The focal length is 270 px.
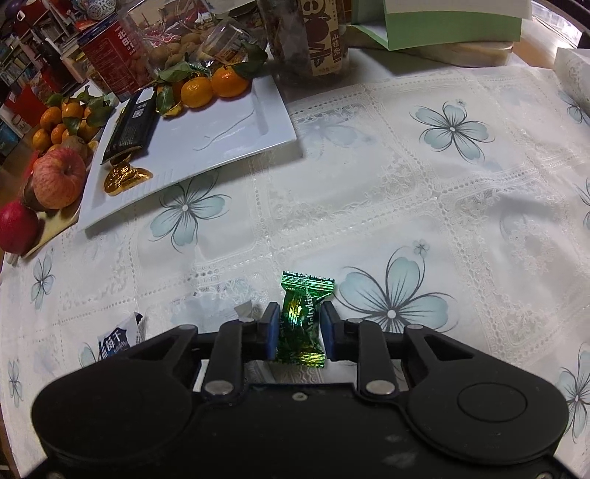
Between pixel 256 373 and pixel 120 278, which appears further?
pixel 120 278

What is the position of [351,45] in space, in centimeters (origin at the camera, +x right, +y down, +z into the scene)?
(6.5, -26.0, 29.3)

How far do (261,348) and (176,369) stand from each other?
36mm

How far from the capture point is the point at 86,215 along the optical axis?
22.7 cm

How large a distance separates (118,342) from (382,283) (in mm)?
192

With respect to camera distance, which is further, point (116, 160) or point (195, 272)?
point (116, 160)

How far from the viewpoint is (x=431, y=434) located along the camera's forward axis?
3.8cm

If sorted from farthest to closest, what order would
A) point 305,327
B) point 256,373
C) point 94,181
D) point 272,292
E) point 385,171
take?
point 94,181, point 385,171, point 272,292, point 256,373, point 305,327

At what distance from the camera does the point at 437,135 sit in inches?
8.34

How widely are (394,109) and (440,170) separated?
8.0 centimetres

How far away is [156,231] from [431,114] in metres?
0.276

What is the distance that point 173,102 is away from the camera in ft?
0.879

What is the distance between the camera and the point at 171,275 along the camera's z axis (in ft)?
0.655

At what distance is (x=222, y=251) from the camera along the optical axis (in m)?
0.200

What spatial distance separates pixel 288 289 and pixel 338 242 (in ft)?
0.185

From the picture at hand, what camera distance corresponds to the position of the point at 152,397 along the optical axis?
47mm

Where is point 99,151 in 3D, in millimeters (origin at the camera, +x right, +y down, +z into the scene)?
(-261, -116, 272)

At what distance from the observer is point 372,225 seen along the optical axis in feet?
0.620

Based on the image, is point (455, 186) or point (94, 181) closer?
point (455, 186)

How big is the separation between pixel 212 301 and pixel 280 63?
24.6 cm

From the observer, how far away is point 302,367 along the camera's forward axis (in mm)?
156

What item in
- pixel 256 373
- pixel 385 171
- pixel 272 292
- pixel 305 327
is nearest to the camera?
pixel 305 327

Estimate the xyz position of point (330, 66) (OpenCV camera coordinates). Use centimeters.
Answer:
(2.9, -17.9, 23.9)
